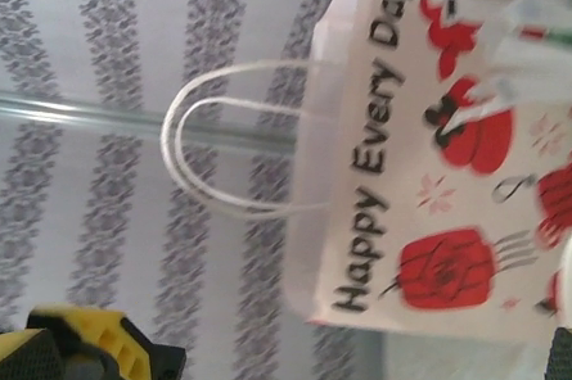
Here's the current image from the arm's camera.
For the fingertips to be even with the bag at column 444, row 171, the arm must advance 0.19 m.
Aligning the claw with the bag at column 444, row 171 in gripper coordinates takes 0.08 m to the right and 0.06 m down.
